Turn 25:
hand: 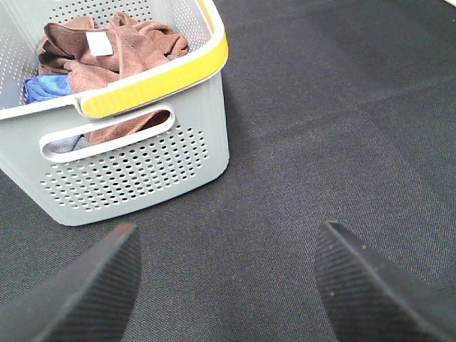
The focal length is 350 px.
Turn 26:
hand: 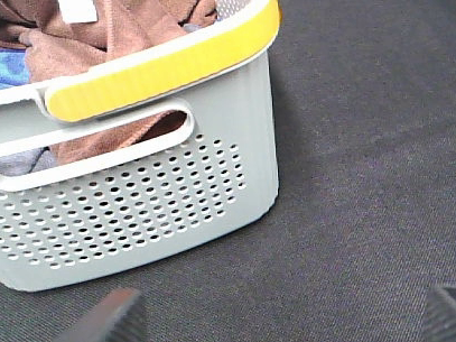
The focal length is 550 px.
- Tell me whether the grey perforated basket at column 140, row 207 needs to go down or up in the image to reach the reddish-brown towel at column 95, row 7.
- up
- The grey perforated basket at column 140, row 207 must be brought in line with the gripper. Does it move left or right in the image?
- right
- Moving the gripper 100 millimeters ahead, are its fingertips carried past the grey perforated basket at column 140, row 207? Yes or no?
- no
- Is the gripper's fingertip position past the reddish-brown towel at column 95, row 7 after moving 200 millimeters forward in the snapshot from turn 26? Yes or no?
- no
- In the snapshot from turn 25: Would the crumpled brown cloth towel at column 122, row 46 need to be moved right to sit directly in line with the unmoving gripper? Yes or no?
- yes
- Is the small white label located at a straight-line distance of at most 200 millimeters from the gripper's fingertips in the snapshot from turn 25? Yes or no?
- no
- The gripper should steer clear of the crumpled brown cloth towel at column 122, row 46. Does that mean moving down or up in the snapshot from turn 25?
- down
